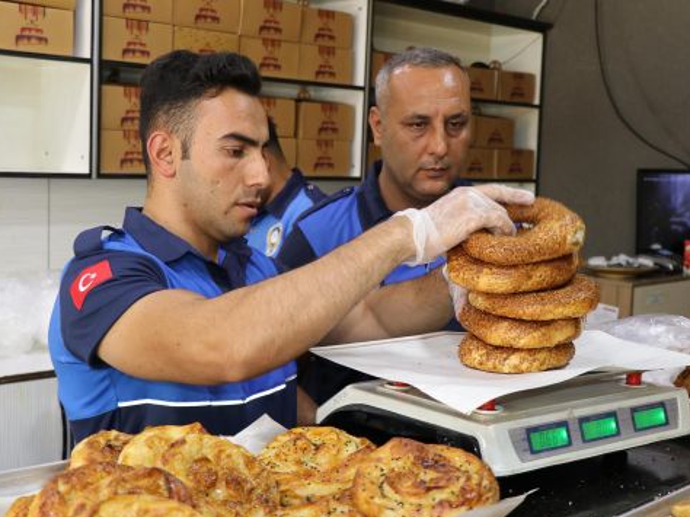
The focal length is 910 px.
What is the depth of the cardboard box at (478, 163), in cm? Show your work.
Opposite edges: (462, 169), (494, 169)
Actual span ~ 18.4 cm
Span in the image = 494 - 462 = 32 px
Distance = focal length * actual span / span in the image = 910 * 18.4 / 32 = 523.2 cm
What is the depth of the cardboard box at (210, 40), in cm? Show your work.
Opposite edges: (173, 37), (239, 45)
Actual span ~ 27.0 cm
Span in the image = sqrt((239 - 173)**2 + (45 - 37)**2) = 66 px
Distance = focal length * actual span / span in the image = 910 * 27.0 / 66 = 372.3 cm
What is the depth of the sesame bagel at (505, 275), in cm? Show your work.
Opposite edges: (445, 266), (577, 273)
Actual span ~ 21.7 cm
Span in the image = sqrt((577 - 445)**2 + (273 - 266)**2) = 132 px
Distance = focal length * actual span / span in the image = 910 * 21.7 / 132 = 149.6 cm
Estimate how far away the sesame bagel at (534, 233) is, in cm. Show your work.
Opposite edges: (463, 250), (581, 218)
Actual span ~ 20.1 cm
Span in the image = sqrt((581 - 463)**2 + (250 - 218)**2) = 122 px
Distance = focal length * actual span / span in the image = 910 * 20.1 / 122 = 149.9 cm
